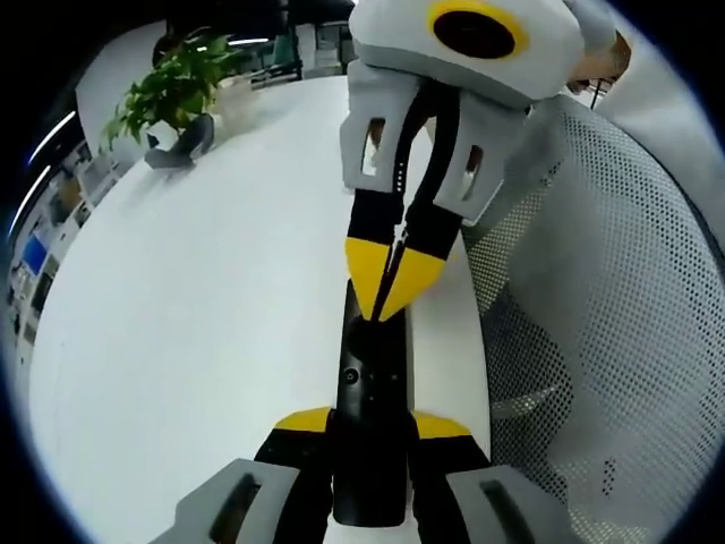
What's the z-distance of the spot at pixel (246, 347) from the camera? 0.142 m
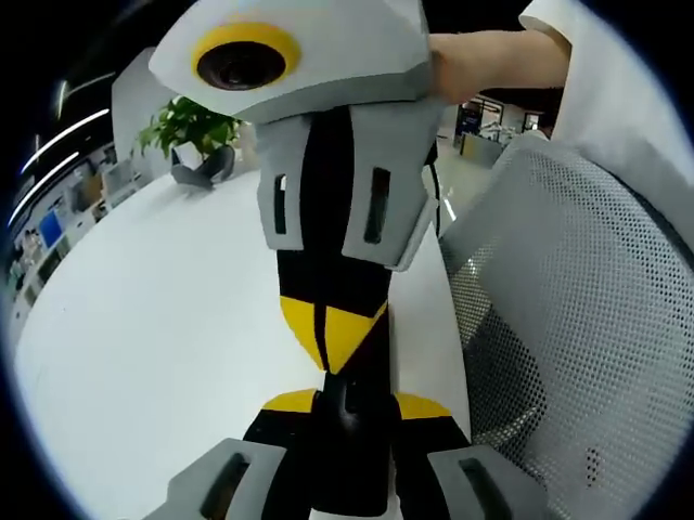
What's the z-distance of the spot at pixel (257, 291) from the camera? 0.185 m
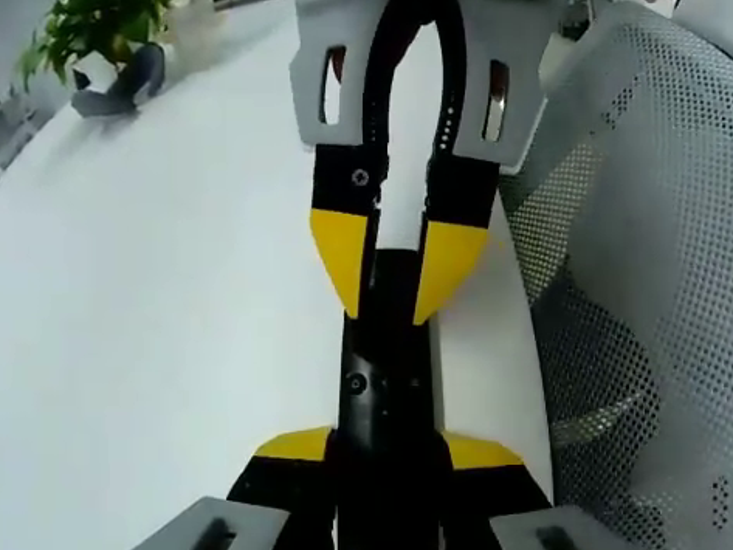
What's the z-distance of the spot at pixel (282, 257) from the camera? 0.178 m
